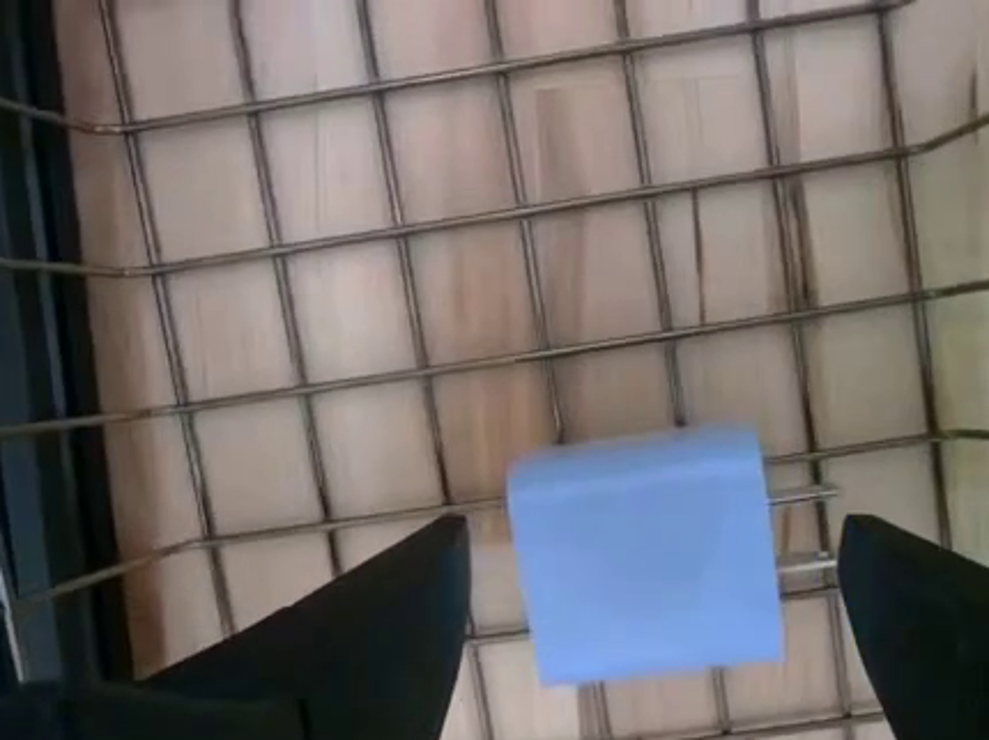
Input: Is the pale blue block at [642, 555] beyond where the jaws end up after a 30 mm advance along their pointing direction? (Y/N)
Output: N
